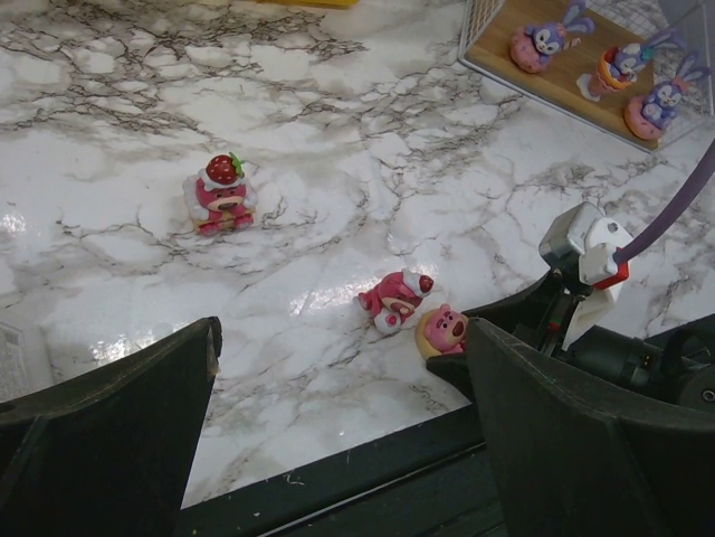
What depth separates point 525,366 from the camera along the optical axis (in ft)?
0.321

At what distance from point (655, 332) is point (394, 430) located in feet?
1.109

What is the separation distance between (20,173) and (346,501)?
1.145ft

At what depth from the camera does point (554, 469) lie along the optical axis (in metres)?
0.082

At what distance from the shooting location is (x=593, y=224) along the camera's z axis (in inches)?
9.79

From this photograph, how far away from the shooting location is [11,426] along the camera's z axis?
0.208 feet

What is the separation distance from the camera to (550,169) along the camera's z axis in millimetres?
507

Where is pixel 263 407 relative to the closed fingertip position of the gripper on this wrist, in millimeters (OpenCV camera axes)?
(-68, 83, 184)

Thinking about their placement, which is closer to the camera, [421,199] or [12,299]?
[12,299]

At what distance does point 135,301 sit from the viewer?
324 mm

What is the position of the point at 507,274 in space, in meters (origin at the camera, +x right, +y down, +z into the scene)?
(0.150, 0.001, 0.445)

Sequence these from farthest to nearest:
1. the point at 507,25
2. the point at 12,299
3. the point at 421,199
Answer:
the point at 507,25 → the point at 421,199 → the point at 12,299

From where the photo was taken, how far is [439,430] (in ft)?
1.239

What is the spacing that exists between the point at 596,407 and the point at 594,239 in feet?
0.651

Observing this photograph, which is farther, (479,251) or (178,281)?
(479,251)

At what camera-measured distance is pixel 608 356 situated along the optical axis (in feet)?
0.922

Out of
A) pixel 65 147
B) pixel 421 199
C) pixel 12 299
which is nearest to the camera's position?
pixel 12 299

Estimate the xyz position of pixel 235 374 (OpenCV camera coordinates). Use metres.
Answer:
(-0.096, 0.076, 0.333)

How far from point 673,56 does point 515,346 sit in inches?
31.08

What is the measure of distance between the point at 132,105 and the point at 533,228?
40.5cm

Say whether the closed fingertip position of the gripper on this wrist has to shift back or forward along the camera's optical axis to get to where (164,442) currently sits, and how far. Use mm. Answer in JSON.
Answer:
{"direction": "back", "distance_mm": 40}

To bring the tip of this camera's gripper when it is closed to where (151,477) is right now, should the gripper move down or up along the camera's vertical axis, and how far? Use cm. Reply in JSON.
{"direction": "down", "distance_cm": 2.9}

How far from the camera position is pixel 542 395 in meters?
0.087

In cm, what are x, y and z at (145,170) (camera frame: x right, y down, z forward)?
(-17.5, -8.4, 35.3)

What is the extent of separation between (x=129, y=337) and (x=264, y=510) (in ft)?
0.525

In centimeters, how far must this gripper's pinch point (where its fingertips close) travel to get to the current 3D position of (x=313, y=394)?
21.6
